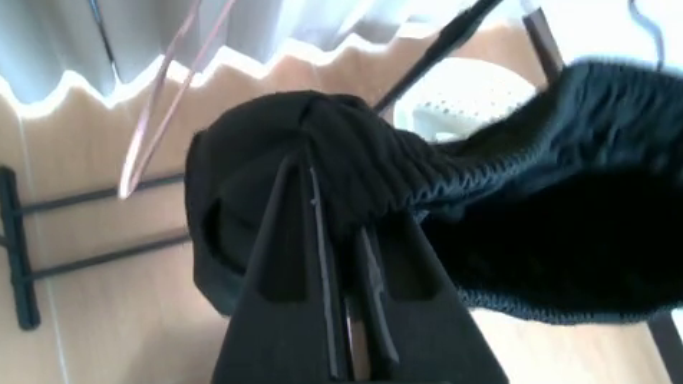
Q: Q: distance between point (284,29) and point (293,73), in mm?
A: Around 179 millimeters
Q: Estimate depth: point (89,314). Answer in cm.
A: Around 107.3 centimeters
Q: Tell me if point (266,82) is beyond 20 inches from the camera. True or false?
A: True
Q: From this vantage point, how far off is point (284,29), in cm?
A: Around 123.6 centimeters
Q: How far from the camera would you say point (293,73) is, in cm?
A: Around 139.5 centimeters
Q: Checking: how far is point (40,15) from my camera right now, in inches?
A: Around 34.2 inches
